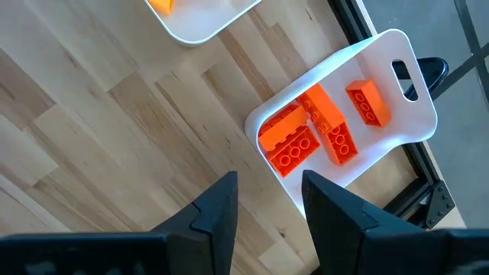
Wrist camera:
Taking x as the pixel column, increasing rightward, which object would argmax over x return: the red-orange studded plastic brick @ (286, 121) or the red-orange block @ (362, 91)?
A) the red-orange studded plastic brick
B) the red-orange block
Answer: B)
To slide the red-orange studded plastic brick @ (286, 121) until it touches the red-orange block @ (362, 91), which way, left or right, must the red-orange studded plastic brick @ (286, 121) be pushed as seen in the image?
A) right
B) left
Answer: A)
